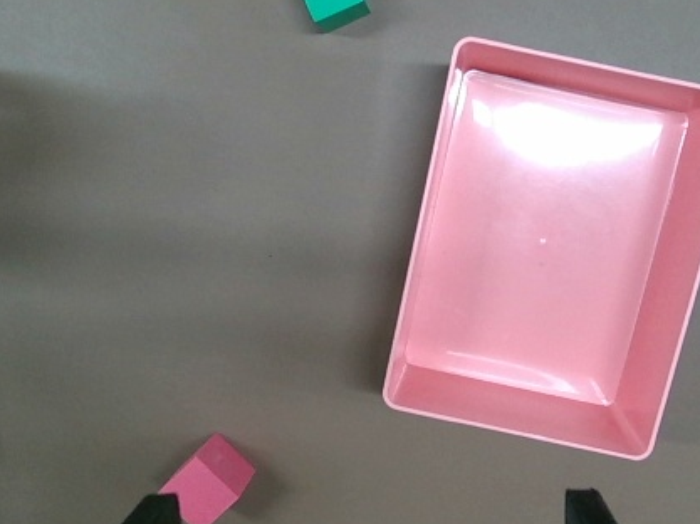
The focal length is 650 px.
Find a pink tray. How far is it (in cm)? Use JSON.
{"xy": [578, 175], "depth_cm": 62.6}
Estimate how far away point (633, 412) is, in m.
0.611
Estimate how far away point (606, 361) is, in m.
0.654
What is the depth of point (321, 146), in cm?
63.7
